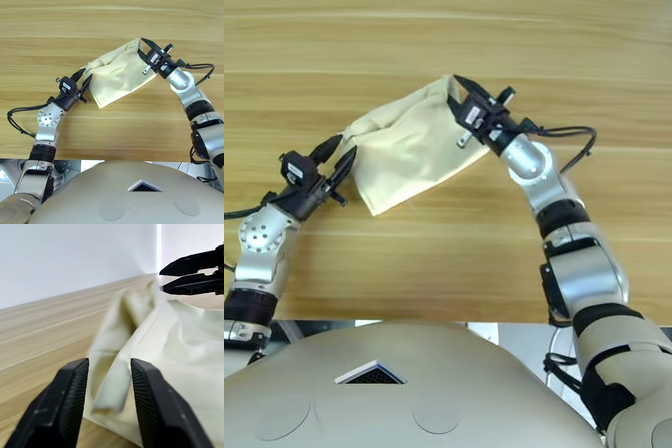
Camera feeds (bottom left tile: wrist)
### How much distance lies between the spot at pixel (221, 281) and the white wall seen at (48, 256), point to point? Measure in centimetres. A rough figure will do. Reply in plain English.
The estimated distance from the white wall seen at (48, 256) to the spot at pixel (221, 281) is 53 cm.

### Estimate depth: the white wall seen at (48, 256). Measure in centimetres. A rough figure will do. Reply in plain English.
The white wall seen at (48, 256) is at a depth of 51 cm.

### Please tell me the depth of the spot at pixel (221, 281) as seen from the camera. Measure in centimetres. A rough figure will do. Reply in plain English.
The range from the camera to the spot at pixel (221, 281) is 19 cm.

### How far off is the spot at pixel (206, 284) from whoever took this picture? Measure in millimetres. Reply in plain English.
Seen from the camera, the spot at pixel (206, 284) lies at a depth of 194 mm.

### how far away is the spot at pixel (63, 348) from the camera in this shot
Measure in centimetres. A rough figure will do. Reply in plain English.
The spot at pixel (63, 348) lies at roughly 24 cm from the camera.

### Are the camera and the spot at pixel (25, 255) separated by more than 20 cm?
yes

